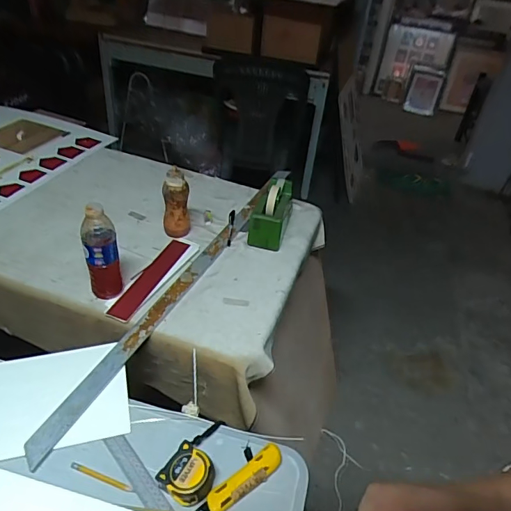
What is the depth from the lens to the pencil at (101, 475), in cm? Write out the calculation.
Opposite edges: (71, 464), (131, 490)
Physical size across the view ~ 9.3 cm
Size in the image = sqrt((131 - 71)**2 + (490 - 464)**2) = 65 px
Focal length ~ 440 px
Distance from the camera = focal length * physical size / size in the image = 440 * 9.3 / 65 = 63.0 cm
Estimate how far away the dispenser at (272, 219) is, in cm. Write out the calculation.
Opposite edges: (282, 178), (260, 248)
Physical size across the view ~ 18.3 cm
Size in the image = sqrt((282 - 260)**2 + (248 - 178)**2) = 73 px
Distance from the camera = focal length * physical size / size in the image = 440 * 18.3 / 73 = 110.3 cm
